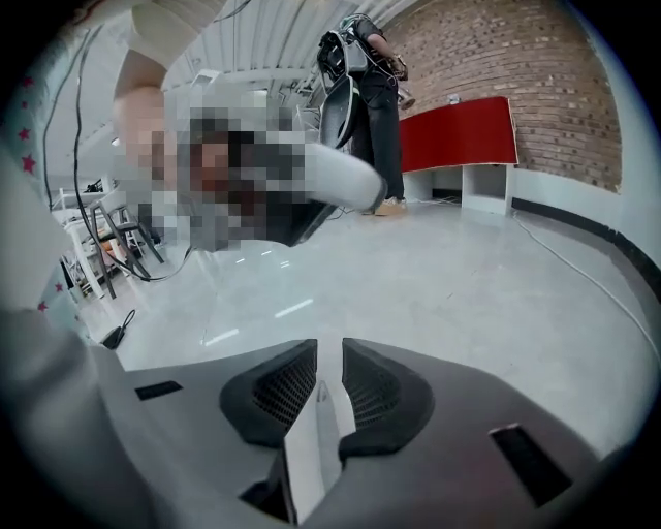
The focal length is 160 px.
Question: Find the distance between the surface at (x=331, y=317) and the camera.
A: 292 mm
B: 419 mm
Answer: A: 292 mm

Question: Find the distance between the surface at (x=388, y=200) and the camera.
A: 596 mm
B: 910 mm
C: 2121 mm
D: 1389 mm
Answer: B: 910 mm

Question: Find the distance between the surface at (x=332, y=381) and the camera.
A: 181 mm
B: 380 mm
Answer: A: 181 mm

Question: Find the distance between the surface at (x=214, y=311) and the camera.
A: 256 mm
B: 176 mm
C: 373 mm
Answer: C: 373 mm

